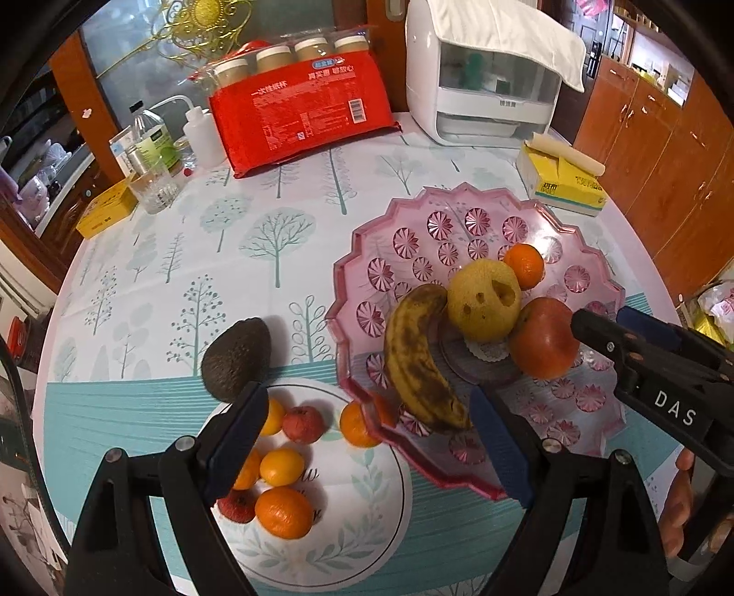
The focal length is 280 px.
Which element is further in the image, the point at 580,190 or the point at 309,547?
the point at 580,190

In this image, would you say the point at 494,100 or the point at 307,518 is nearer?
the point at 307,518

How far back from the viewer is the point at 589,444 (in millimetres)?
138

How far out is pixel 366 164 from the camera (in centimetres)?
38.9

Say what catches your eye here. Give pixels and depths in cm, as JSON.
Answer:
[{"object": "avocado", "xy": [236, 360], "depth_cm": 20.2}, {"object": "white leaf-print plate", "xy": [367, 518], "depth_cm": 18.4}, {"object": "tree-print cloth", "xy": [184, 284], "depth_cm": 30.3}]

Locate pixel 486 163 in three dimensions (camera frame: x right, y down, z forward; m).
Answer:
(0.199, -0.242, 0.387)

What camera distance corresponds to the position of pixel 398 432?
157mm

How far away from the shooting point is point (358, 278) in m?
0.221

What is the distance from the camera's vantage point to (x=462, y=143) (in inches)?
15.98

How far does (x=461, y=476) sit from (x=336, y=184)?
372mm

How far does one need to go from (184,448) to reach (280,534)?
0.500 feet

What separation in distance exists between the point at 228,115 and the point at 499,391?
19.39 inches

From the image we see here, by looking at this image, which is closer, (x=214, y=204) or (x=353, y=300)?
(x=353, y=300)

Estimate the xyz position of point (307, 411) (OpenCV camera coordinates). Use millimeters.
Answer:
(-45, 78, 207)

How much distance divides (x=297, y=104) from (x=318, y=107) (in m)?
0.033

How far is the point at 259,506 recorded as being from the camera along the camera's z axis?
0.165m

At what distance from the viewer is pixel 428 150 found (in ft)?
1.330

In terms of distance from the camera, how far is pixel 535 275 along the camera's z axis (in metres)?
0.225
